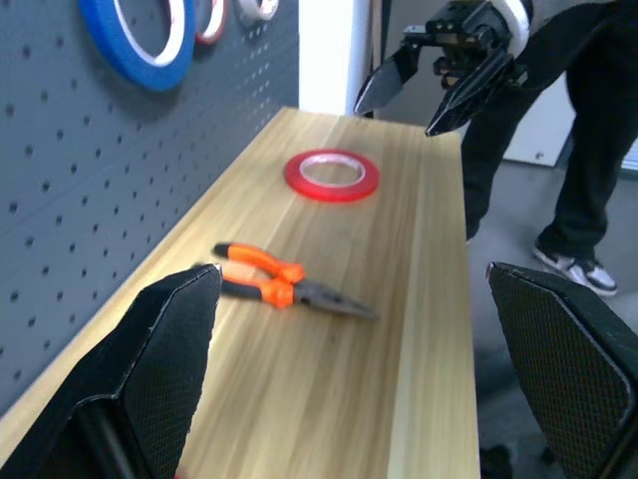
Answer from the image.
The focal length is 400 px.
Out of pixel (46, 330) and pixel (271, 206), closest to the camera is pixel (46, 330).
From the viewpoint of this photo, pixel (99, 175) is 27.8 cm away.
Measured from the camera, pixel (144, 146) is 32.0 cm away.
